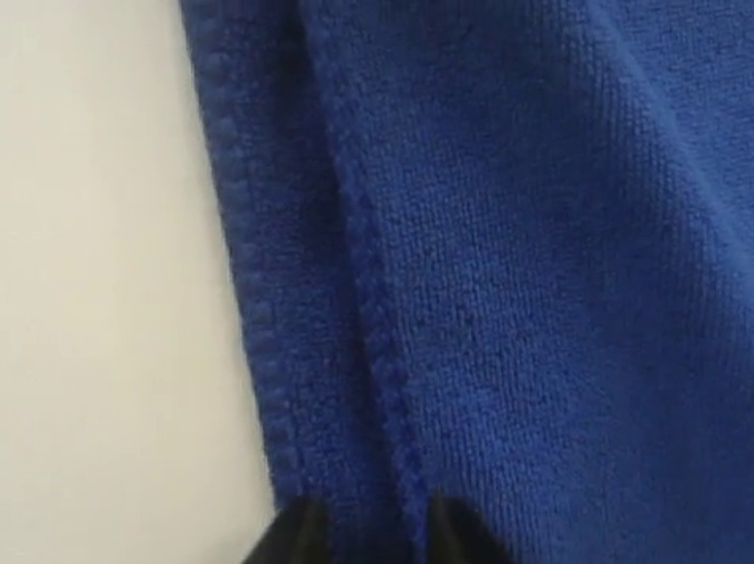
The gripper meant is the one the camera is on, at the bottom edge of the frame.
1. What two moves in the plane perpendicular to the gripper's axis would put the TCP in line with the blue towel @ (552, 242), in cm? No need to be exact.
right by 3, up by 4
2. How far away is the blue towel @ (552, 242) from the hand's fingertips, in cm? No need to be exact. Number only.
6
